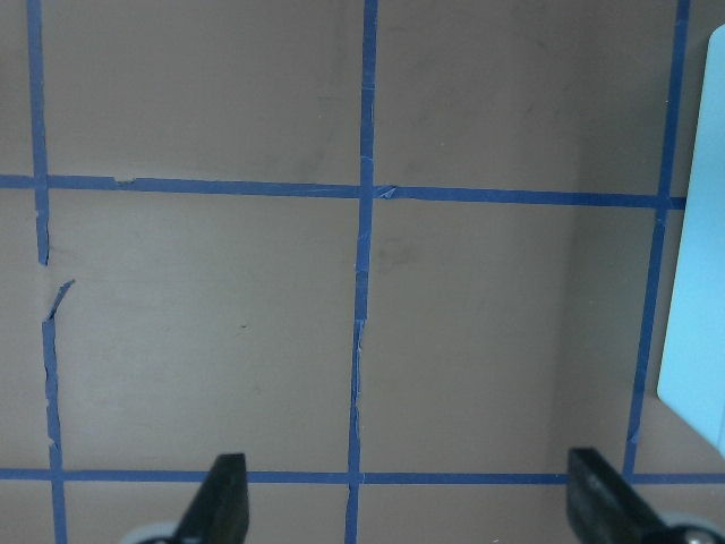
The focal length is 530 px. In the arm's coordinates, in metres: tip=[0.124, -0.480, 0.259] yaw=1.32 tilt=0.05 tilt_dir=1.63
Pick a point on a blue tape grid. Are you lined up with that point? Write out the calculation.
Blue tape grid: at (39, 181)
Where the gripper would land: (365, 312)
Error right in the picture ≈ -0.244 m
Error up in the picture ≈ 0.110 m
Picture right, in the arm's axes = (cos(yaw), sin(yaw)) = (cos(1.32), sin(1.32)) = (0.248, 0.969)
Picture up, in the arm's axes = (-sin(yaw), cos(yaw)) = (-0.969, 0.248)
Move = error right * picture right + error up * picture up = -0.244 * (0.248, 0.969) + 0.110 * (-0.969, 0.248) = (-0.167, -0.209) m
Goal = tip + move = (0.124, -0.480) + (-0.167, -0.209) = (-0.043, -0.689) m
Distance to move = sqrt((-0.167)^2 + (-0.209)^2) = 0.268 m
Lined up (within 0.02 m)? 0.268 >= 0.02, so no
